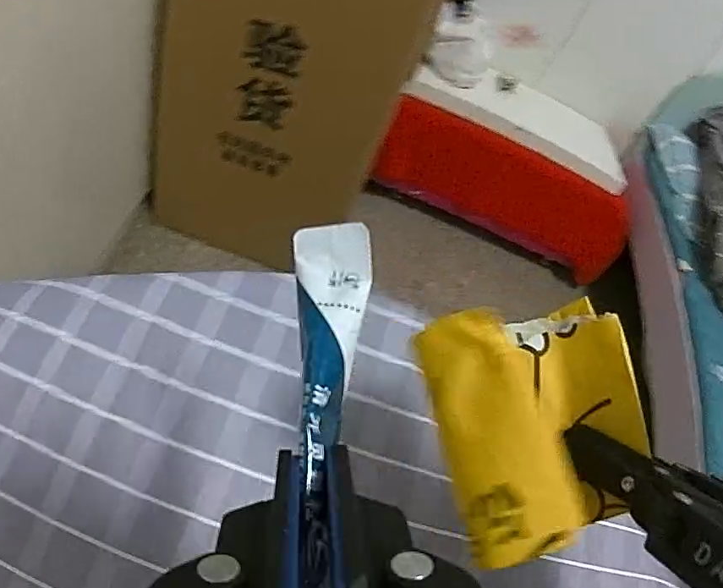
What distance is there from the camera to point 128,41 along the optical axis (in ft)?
2.453

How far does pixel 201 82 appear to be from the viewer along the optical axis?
888 mm

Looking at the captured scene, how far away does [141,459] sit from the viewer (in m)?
0.248

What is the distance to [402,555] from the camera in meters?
0.079

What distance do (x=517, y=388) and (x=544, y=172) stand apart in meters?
1.242

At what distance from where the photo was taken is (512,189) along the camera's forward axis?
52.62 inches

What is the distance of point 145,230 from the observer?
118.1 centimetres

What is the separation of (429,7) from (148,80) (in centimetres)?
55.4

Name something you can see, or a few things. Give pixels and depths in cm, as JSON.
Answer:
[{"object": "narrow blue-and-white sachet", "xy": [329, 310], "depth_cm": 12.8}, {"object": "red-sided bench", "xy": [506, 175], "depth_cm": 131.0}, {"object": "counter", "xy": [33, 412], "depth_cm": 23.9}, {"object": "tall cardboard box", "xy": [295, 57], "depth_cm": 81.8}]

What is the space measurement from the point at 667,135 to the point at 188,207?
4.566ft

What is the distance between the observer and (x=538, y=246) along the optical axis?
57.73 inches

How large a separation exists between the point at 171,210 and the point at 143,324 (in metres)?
0.946

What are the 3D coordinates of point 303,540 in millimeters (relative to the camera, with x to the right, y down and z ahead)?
(-11, 50, 97)

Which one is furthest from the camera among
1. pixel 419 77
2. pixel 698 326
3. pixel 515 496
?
pixel 419 77

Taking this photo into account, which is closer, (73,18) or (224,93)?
(73,18)

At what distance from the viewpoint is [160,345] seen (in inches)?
11.38

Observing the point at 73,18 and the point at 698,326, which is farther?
the point at 698,326

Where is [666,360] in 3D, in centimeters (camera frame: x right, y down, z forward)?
(70.3, 13.7, 103.5)
